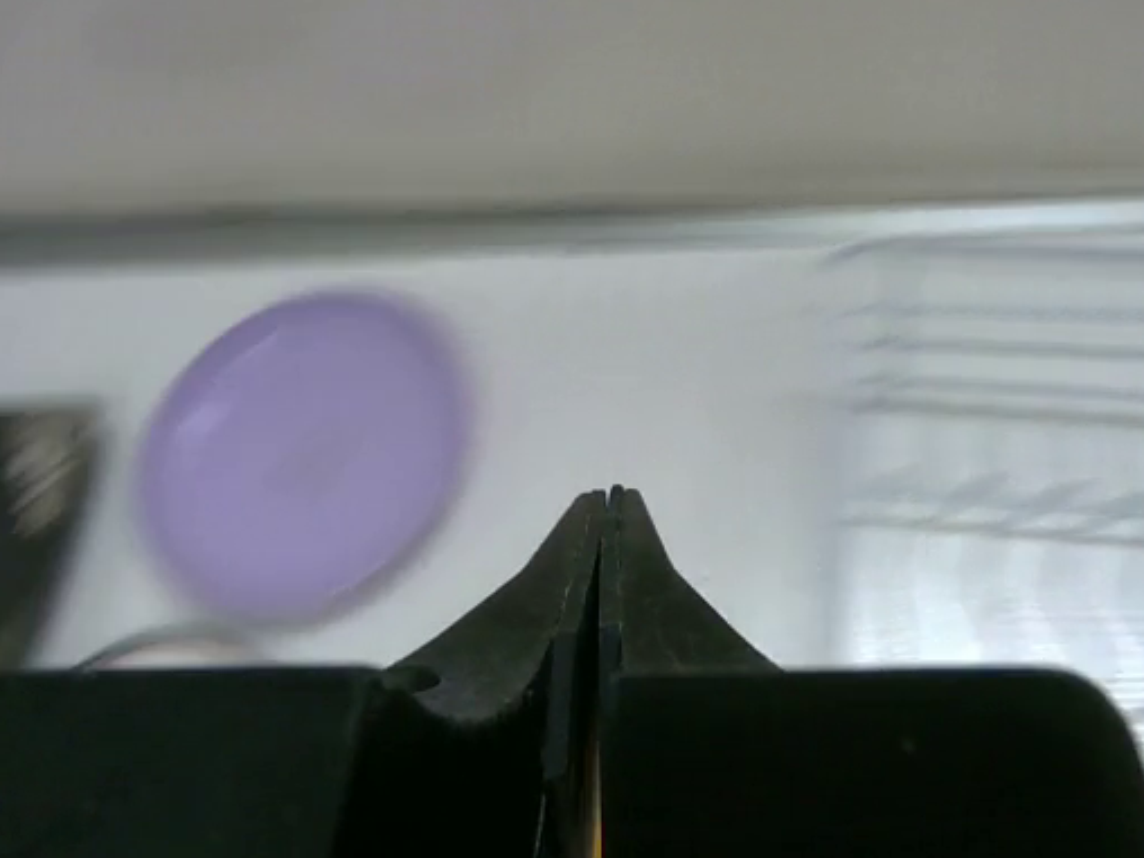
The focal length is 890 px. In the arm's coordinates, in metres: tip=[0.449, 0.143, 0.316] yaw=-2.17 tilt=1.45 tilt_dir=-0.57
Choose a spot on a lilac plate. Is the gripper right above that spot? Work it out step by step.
Lilac plate: pixel (305, 447)
Spot straight below the gripper: (757, 790)
Error right in the picture ~ -0.246 m
Error up in the picture ~ 0.190 m
Picture right, in the arm's axes = (cos(yaw), sin(yaw)) = (cos(-2.17), sin(-2.17)) = (-0.564, -0.826)
Picture up, in the arm's axes = (-sin(yaw), cos(yaw)) = (0.826, -0.564)
Move = error right * picture right + error up * picture up = -0.246 * (-0.564, -0.826) + 0.190 * (0.826, -0.564) = (0.296, 0.096) m
Goal = tip + move = (0.449, 0.143) + (0.296, 0.096) = (0.745, 0.239) m
Length of the move = sqrt(0.296**2 + 0.096**2) = 0.311 m
Lined up (within 0.02 m)? 0.311 >= 0.02, so no
